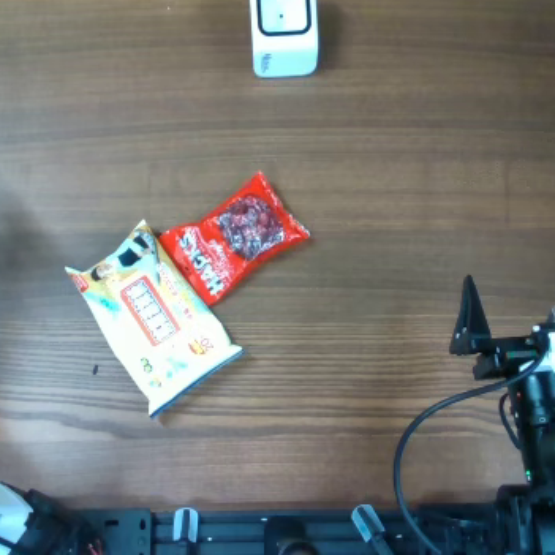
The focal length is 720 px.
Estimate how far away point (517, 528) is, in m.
0.644
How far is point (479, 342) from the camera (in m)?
0.680
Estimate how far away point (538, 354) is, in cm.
67.7
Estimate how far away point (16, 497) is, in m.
0.693
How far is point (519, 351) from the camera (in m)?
0.677
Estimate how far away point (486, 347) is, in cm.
69.0
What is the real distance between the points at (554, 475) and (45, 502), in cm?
47.6
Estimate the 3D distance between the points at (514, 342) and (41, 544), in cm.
49.0
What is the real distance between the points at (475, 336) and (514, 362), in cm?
4.3
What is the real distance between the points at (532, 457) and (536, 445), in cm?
1.3
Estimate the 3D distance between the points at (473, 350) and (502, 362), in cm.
3.2
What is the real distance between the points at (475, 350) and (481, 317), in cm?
3.3
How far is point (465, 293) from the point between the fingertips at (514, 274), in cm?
5.6
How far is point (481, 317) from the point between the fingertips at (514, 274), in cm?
7.7
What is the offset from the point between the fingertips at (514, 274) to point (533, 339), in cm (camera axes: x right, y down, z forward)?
-0.3, 6.1, -5.9
